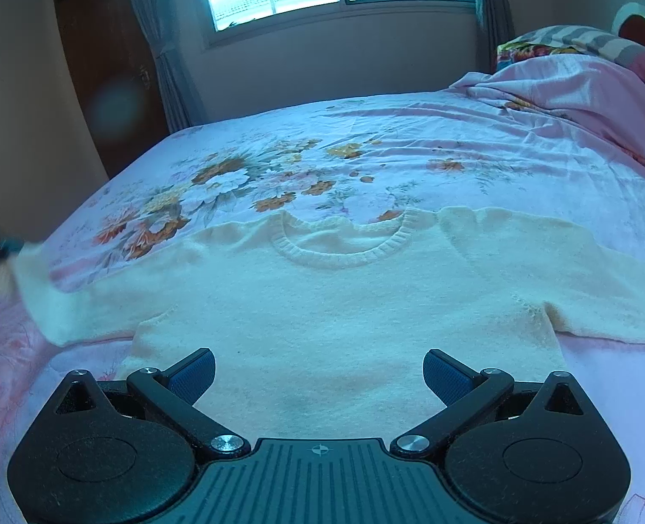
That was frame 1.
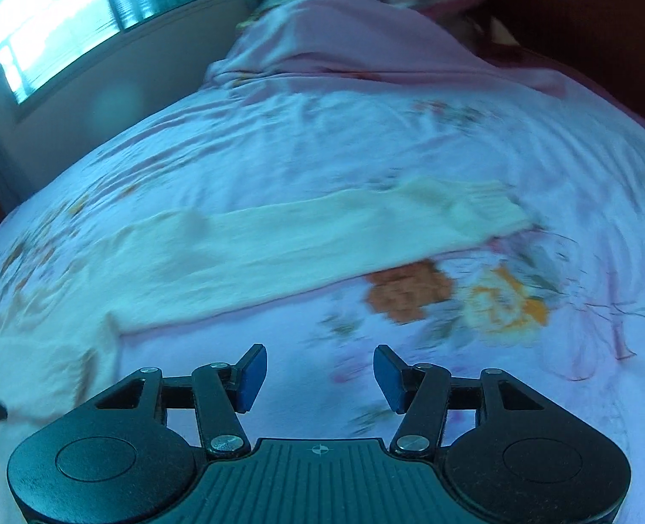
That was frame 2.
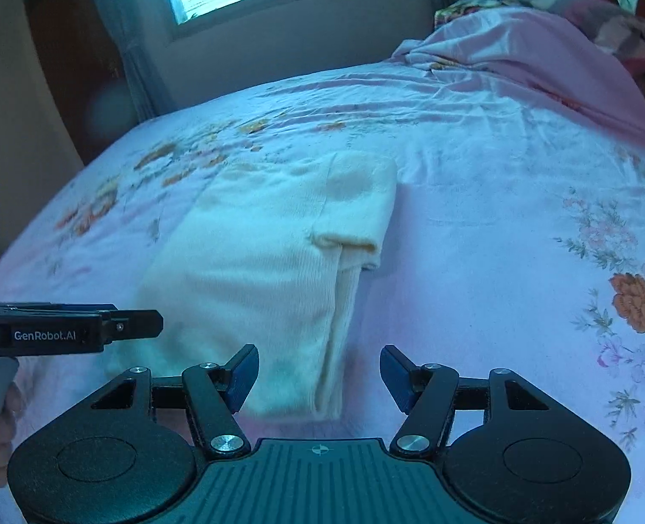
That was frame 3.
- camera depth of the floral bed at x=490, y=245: 22.7 cm
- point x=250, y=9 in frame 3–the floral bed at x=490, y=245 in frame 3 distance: 192.9 cm
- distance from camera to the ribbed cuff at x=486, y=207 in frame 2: 25.4 cm
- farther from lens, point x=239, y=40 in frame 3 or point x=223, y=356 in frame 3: point x=239, y=40 in frame 3
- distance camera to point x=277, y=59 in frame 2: 57.2 cm
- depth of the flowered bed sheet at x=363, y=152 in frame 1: 54.0 cm
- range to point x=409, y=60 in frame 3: 83.3 cm
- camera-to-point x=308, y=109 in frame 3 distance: 59.6 cm
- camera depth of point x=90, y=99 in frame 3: 168.4 cm
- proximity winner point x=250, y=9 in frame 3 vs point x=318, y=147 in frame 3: point x=318, y=147 in frame 3
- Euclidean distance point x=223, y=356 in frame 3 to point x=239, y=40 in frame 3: 194.2 cm
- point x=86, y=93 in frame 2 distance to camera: 123.7 cm
